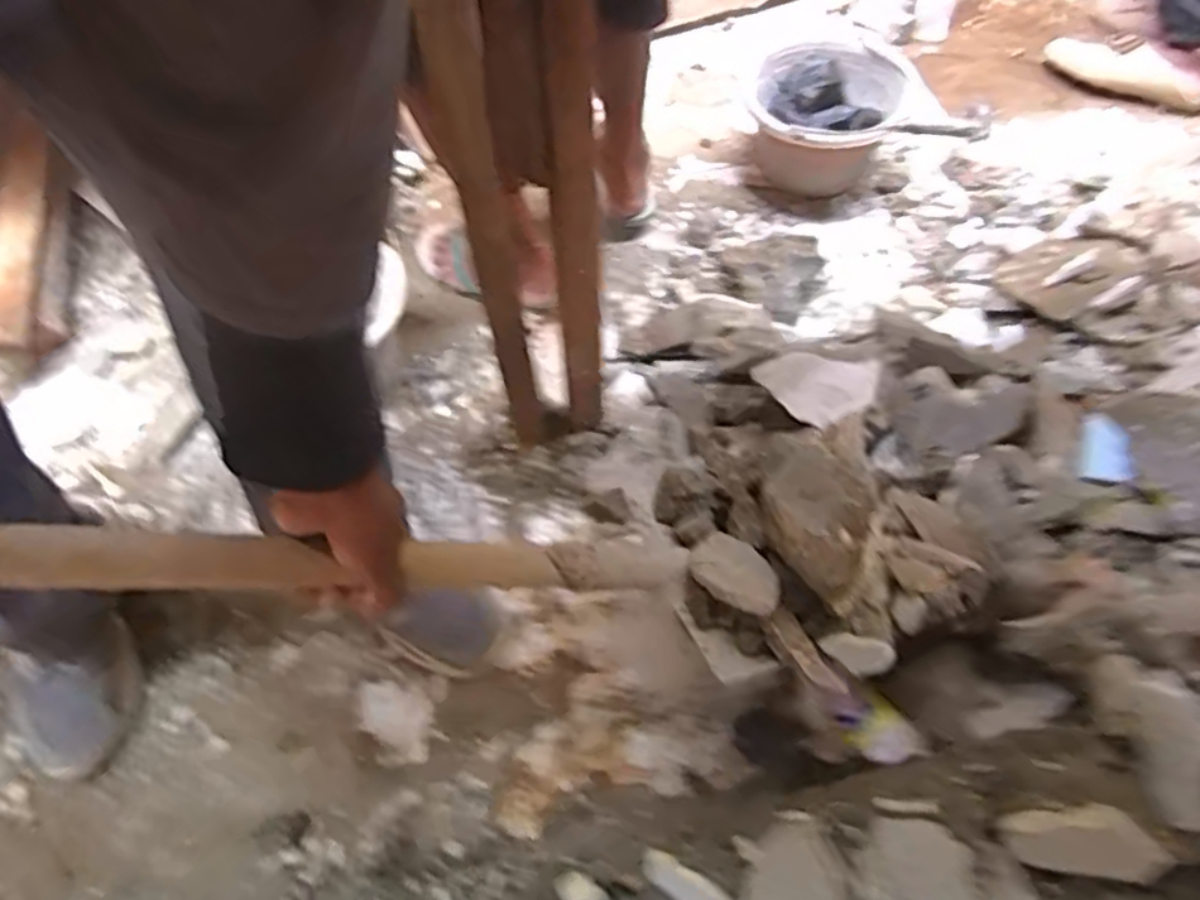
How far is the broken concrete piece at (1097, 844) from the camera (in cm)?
63.4
